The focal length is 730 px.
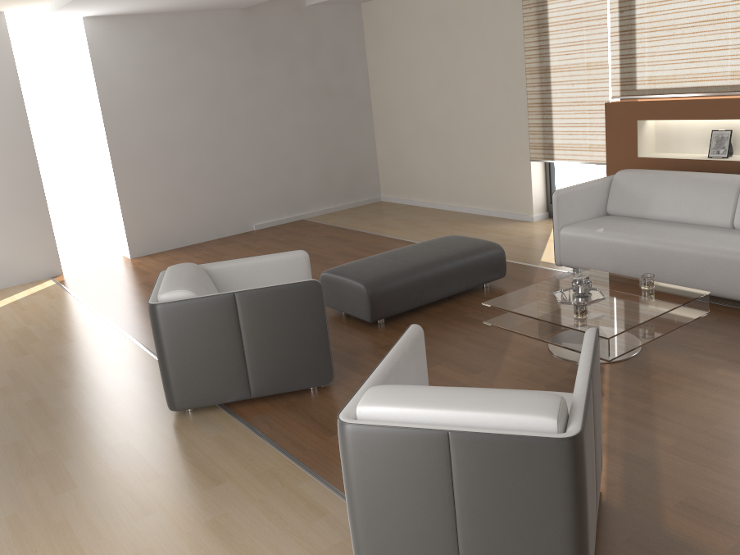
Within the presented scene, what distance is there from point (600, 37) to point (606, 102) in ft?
1.89

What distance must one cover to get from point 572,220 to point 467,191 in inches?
106

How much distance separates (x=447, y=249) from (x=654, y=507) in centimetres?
292

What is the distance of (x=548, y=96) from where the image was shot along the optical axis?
22.8ft

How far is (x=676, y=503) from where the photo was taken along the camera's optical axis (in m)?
2.76

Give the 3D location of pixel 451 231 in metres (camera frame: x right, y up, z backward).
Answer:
(0.84, 0.48, -7.52)

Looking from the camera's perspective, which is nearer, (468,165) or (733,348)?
(733,348)

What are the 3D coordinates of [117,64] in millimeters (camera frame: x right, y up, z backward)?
(-2610, 2203, -7492)

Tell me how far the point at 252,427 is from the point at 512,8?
5.17 metres

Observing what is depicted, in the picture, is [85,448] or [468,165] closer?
[85,448]

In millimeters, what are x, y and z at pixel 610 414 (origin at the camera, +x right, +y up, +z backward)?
(1145, -652, -3469)

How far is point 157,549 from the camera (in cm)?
284

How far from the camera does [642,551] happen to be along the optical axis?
2.52m

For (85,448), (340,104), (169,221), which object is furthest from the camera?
(340,104)

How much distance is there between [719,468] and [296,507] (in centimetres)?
173

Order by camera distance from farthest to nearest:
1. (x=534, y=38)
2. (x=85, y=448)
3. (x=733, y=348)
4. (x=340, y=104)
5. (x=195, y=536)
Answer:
(x=340, y=104) → (x=534, y=38) → (x=733, y=348) → (x=85, y=448) → (x=195, y=536)

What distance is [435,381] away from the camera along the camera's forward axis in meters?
4.04

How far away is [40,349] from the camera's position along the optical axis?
531 cm

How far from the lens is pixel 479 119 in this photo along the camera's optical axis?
783 centimetres

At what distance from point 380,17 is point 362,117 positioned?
1.25 m

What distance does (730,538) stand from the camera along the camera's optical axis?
8.33ft

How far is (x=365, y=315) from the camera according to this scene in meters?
4.94

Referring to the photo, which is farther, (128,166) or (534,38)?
(128,166)
